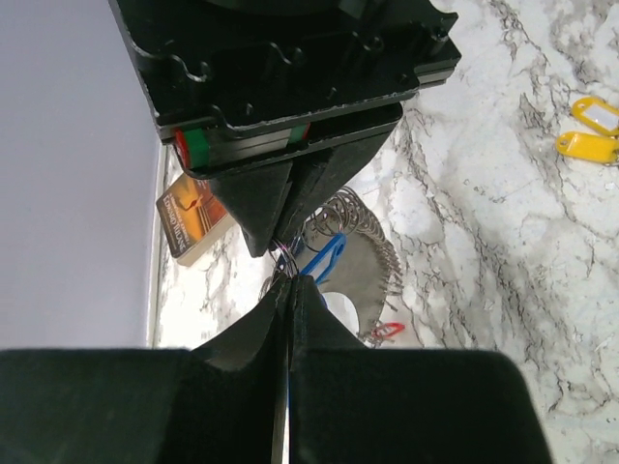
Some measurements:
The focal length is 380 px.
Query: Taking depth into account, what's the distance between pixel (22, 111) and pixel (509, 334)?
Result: Approx. 0.600 meters.
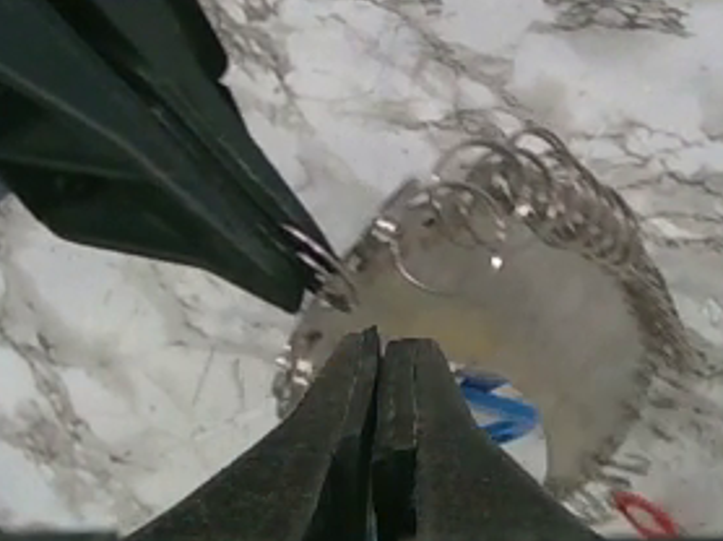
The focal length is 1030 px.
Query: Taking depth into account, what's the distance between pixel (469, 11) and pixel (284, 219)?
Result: Approx. 0.313 meters.
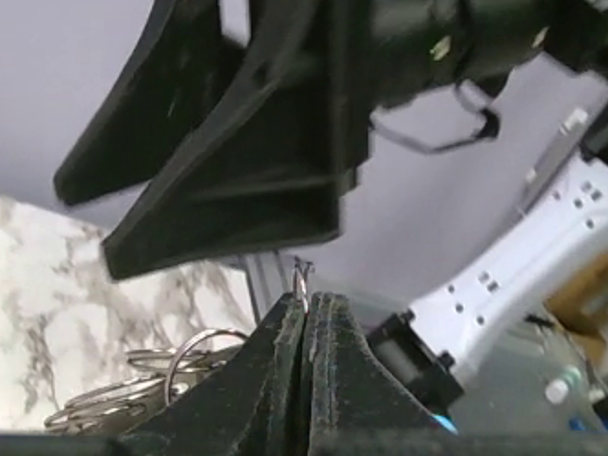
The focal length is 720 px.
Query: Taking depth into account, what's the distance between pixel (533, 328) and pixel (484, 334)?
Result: Approx. 0.592 meters.
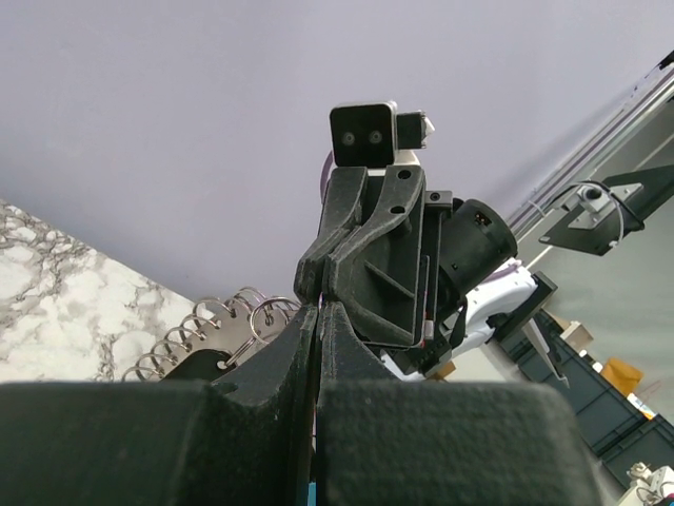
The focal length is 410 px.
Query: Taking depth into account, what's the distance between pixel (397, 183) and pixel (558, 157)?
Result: Approx. 0.689 meters.
